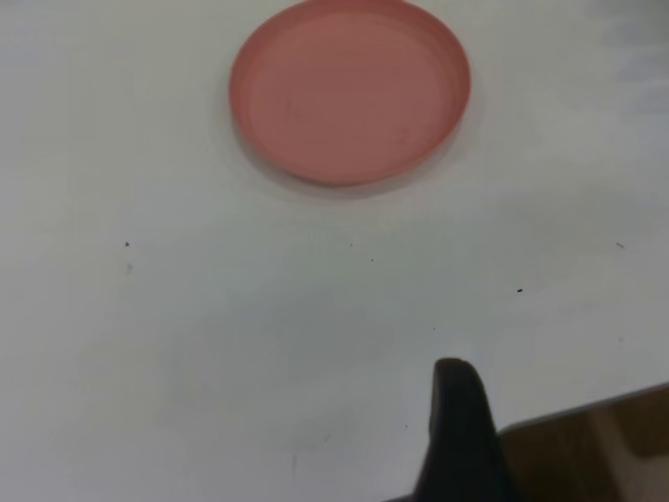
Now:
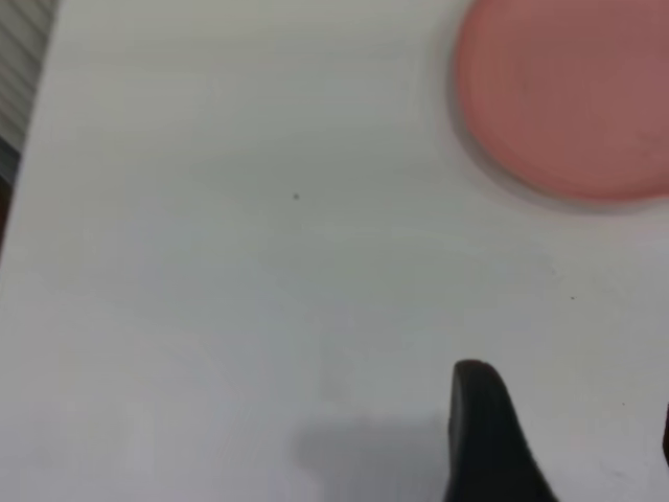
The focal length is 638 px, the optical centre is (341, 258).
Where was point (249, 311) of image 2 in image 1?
[93, 350]
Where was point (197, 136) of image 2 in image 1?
[15, 216]
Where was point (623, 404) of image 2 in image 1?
[433, 329]
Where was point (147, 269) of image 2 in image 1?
out of view
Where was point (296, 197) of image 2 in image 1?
[119, 242]
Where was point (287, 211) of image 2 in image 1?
[114, 256]
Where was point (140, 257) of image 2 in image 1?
out of view
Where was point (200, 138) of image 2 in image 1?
[18, 217]
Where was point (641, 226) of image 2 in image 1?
[409, 193]
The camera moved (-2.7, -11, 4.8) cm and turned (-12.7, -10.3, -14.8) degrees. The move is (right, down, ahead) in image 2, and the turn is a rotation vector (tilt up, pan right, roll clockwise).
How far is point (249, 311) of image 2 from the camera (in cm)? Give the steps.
In image 1: (93, 350)
Lens distortion: small
Without the rotation = (93, 350) rotated by (12.7, 10.3, 14.8) degrees = (220, 159)
Shift in y = 159 - 311 = -152 px
Pixels from centre = 159 - 258 = -99 px
Depth = (focal length × move down - pixels from centre × move ahead) / shift = (638 × (-11) - (-99) × 4.8) / (-152) = (-7018 - (-475.2)) / (-152) = -6542.8 / (-152) = 43.0 cm
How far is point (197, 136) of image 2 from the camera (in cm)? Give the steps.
In image 1: (15, 216)
Lens distortion: small
Without the rotation = (15, 216) rotated by (12.7, 10.3, 14.8) degrees = (174, 11)
Shift in y = 11 - 136 = -125 px
Pixels from centre = 11 - 258 = -247 px
Depth = (focal length × move down - pixels from centre × move ahead) / shift = (638 × (-11) - (-247) × 4.8) / (-125) = (-7018 - (-1185.6)) / (-125) = -5832.4 / (-125) = 46.7 cm
